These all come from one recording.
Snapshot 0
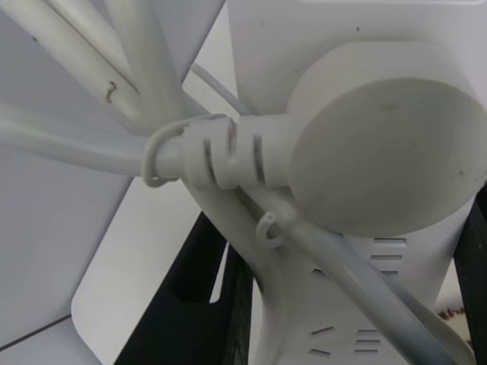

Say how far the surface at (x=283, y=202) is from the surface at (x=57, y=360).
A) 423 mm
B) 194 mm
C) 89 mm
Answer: A
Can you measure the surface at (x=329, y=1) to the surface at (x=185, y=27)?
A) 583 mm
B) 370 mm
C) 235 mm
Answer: C
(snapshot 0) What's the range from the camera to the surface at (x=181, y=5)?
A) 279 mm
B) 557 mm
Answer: A
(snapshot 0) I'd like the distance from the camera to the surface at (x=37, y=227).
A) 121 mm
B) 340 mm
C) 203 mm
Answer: B
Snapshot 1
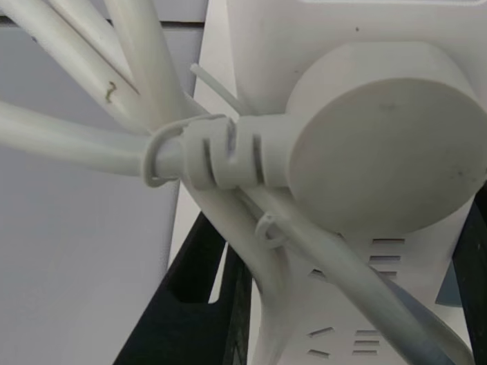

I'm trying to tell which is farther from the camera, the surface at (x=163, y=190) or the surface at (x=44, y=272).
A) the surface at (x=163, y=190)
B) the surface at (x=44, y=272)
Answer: A
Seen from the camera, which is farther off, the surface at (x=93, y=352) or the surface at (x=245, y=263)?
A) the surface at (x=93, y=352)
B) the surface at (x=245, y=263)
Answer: A
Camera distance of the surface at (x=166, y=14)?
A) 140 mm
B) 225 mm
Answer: B
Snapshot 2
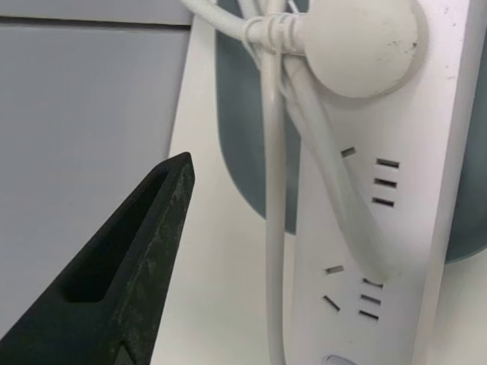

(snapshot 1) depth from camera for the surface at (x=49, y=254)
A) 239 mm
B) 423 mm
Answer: A
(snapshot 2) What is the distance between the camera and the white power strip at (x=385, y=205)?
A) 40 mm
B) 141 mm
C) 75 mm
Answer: B
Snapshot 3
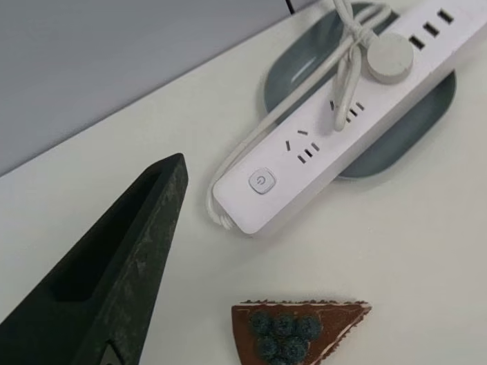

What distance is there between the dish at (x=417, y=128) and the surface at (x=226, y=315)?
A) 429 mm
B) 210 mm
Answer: B
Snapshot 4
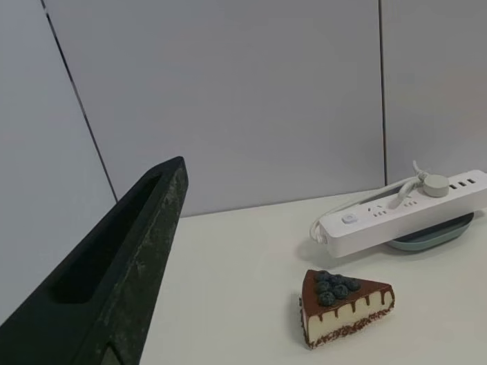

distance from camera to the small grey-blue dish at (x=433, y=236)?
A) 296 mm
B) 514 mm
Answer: B
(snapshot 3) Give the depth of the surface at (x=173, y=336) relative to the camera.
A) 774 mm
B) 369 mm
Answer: B
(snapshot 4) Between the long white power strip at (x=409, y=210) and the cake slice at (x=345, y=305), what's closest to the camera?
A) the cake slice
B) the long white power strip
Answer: A
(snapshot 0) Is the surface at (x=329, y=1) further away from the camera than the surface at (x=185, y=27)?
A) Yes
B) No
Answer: B
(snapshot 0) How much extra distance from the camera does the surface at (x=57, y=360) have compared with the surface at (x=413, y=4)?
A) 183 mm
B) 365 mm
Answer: B
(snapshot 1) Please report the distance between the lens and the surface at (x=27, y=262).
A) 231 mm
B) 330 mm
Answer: A
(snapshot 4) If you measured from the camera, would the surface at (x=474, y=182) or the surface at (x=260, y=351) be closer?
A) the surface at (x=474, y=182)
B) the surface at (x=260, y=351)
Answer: B
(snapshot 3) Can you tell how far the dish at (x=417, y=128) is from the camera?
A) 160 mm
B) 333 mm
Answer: B
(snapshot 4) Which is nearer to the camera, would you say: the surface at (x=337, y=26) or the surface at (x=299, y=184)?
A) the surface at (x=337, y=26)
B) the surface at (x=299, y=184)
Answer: A
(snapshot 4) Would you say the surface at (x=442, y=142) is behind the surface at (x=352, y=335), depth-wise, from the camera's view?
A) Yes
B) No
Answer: A
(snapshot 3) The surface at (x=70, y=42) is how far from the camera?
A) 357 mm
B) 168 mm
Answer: A
